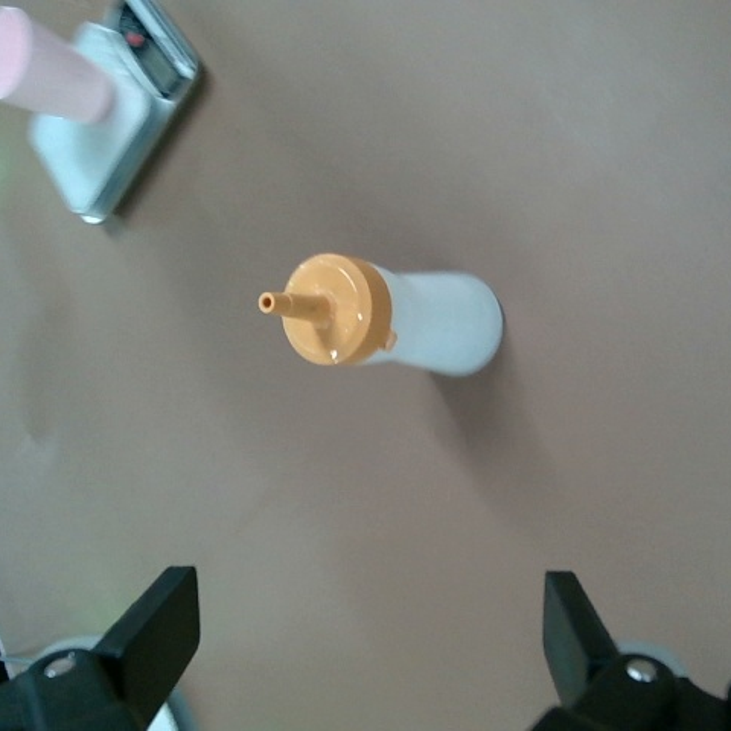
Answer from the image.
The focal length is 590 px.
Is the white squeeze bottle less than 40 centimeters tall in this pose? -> Yes.
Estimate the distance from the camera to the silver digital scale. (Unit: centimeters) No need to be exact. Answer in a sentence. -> From the lens, the silver digital scale is about 56 centimeters away.
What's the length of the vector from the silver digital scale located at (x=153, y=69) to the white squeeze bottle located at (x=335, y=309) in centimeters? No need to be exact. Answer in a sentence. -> distance from the silver digital scale located at (x=153, y=69) to the white squeeze bottle located at (x=335, y=309) is roughly 44 centimeters
